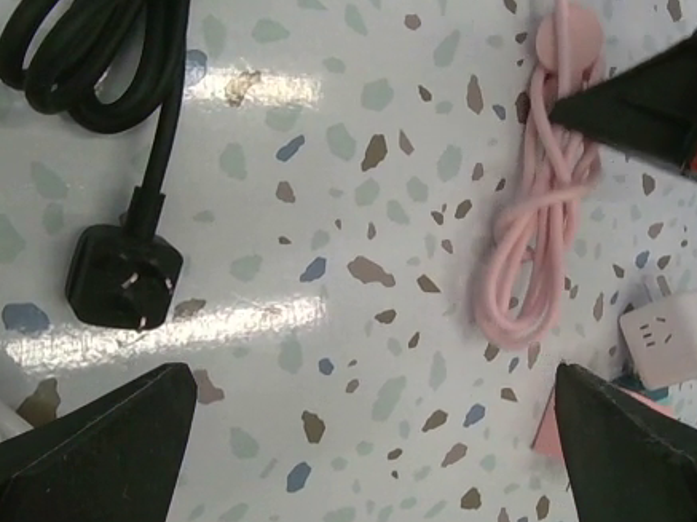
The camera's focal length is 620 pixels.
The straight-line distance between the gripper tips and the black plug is 120 mm.
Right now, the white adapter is 335 mm from the gripper tips.
